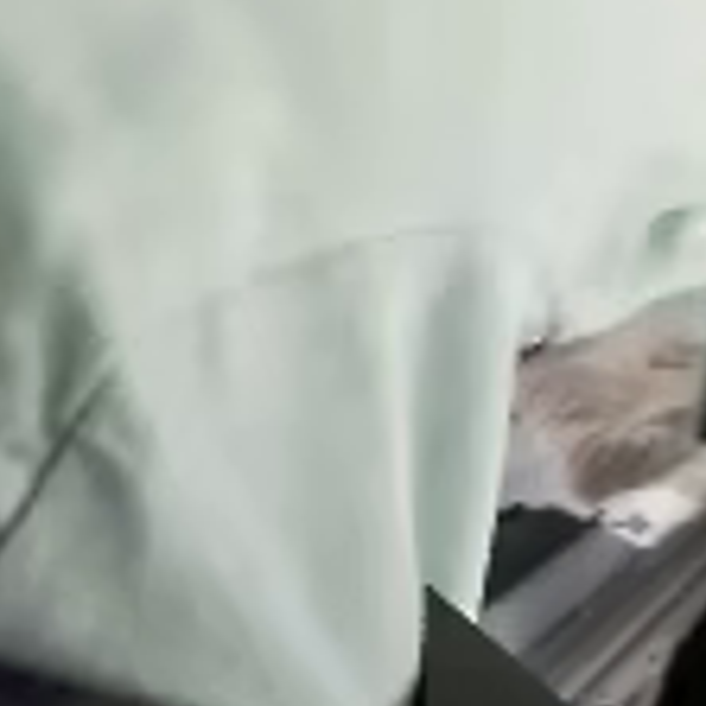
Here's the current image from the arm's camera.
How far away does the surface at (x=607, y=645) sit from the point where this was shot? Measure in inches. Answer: Maybe 26.8 in.
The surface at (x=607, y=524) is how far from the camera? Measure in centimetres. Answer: I'd estimate 64.1 cm.
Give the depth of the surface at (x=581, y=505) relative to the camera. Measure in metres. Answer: 0.615 m from the camera.
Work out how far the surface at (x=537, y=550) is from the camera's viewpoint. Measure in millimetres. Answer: Somewhere near 584 mm.
